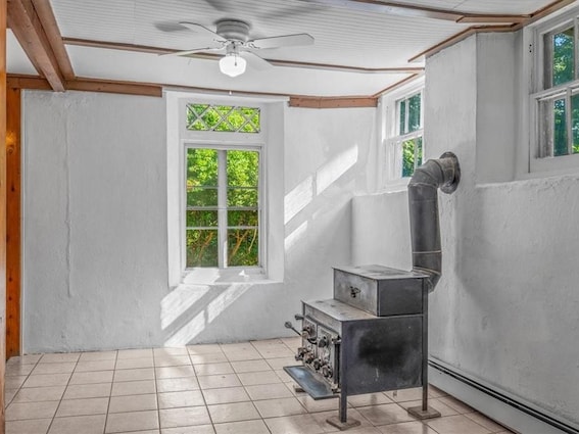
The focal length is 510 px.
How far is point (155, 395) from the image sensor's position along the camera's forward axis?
3.64m

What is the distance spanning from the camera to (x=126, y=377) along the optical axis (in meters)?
4.05

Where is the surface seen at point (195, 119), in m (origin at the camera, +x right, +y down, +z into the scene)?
(-0.98, -1.02, 5.31)

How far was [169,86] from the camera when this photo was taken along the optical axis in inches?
193

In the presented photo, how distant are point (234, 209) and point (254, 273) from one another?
725mm

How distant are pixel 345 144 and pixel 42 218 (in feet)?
10.1

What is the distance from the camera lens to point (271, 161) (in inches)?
215

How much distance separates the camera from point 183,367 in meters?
4.32

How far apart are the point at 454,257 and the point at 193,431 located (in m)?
2.06

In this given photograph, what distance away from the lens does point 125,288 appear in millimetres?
4848

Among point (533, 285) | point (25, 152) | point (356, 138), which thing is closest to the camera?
point (533, 285)

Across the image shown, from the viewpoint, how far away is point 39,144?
4.65m

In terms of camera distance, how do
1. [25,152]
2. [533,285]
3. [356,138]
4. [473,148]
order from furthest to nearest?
1. [356,138]
2. [25,152]
3. [473,148]
4. [533,285]

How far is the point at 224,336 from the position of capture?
5.15m

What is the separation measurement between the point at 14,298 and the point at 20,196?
0.91m

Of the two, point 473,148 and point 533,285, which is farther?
point 473,148

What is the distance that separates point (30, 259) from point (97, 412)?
1.91m

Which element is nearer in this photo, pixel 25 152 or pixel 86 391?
pixel 86 391

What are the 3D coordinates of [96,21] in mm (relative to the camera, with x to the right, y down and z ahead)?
(-1230, -1244, 3245)

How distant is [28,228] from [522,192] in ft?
13.5

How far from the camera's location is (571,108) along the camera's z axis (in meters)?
2.96

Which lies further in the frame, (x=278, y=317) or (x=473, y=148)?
(x=278, y=317)

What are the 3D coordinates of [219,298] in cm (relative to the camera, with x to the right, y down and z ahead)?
(-71, 83, 513)
